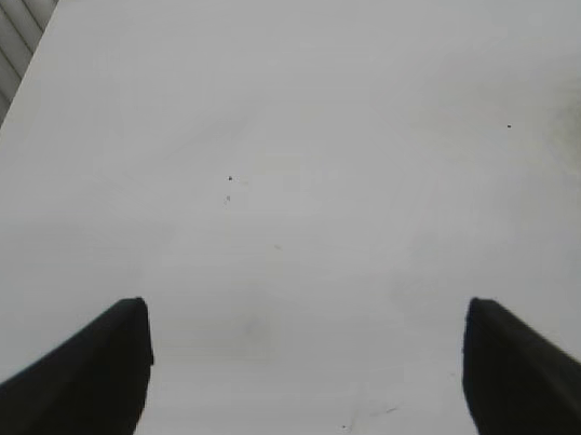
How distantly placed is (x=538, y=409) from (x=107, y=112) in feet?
1.515

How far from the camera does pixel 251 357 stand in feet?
1.164

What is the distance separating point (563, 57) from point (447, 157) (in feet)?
0.543

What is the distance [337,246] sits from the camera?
15.63 inches

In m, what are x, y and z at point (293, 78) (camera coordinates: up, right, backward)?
(0.126, 0.003, -0.502)

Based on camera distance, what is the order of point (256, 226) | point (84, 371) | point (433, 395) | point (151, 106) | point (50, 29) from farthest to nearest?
point (50, 29) → point (151, 106) → point (256, 226) → point (433, 395) → point (84, 371)

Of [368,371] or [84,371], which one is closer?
[84,371]

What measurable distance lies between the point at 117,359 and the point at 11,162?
419 millimetres

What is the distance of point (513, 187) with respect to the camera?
418mm

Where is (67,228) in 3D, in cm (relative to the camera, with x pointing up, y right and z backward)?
(-0.8, -16.6, -42.2)

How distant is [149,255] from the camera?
40.3 centimetres

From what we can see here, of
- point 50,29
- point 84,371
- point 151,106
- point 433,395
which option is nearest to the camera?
point 84,371

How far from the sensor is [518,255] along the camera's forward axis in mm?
384

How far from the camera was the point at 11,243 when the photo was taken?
0.418 metres

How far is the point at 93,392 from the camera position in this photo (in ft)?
0.297

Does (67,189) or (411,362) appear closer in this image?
(411,362)

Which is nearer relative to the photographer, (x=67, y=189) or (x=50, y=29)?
(x=67, y=189)

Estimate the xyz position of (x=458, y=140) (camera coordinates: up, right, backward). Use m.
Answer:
(0.062, 0.136, -0.448)

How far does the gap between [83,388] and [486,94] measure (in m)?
0.458

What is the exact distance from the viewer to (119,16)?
57.1 cm

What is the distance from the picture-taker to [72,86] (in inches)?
20.22

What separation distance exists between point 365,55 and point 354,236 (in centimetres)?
20.1

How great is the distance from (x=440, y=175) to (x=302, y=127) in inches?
4.71
